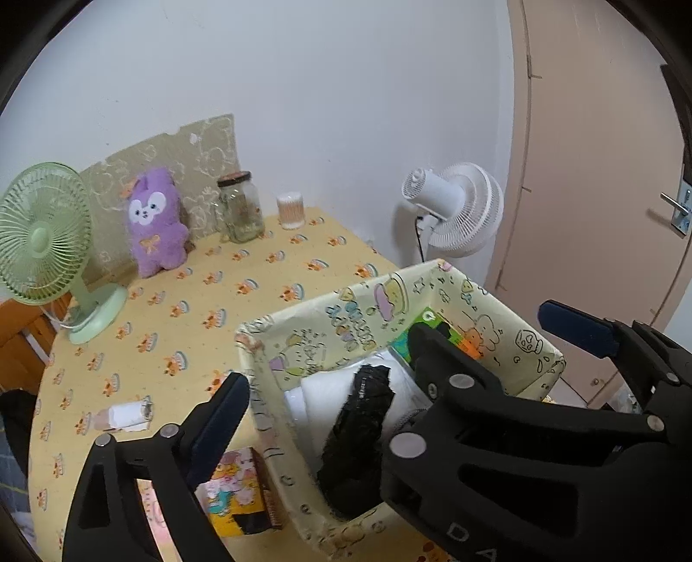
Quick one: depth of the point at (325, 239)? Answer: 49.7 cm
Camera-wise, the counter near (260, 277) or the colourful box near (242, 489), which is closer? Answer: The colourful box
Who's closer to the camera, the white fabric near (325, 389) or the point at (452, 113)? Answer: The white fabric near (325, 389)
Which one is deeper in the image, the point at (469, 122) or the point at (145, 324)? Answer: The point at (469, 122)
Let me know the depth of the point at (351, 152). Answer: 62.8 cm
Of the point at (533, 286) and the point at (330, 362), which is a longer way from the camera? Answer: The point at (533, 286)
The white fabric near (325, 389) and the colourful box near (242, 489): distance? Answer: 10.8 cm
